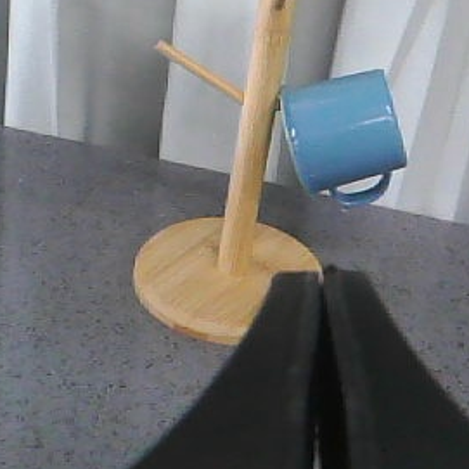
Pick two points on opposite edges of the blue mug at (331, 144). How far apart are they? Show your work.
Real size ≈ 6.7 cm
Edge pixels: (292, 153), (398, 130)
Size in the image = sqrt((398 - 292)^2 + (153 - 130)^2) = 108 px
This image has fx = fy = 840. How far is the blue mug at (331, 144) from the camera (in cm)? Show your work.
Depth = focal length * real size / size in the image = 840 * 6.7 / 108 = 52.1 cm
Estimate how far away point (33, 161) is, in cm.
67.6
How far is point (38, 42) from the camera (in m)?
0.69
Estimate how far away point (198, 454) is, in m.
0.07
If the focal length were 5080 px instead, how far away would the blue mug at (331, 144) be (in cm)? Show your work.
Depth = focal length * real size / size in the image = 5080 * 6.7 / 108 = 315.1 cm
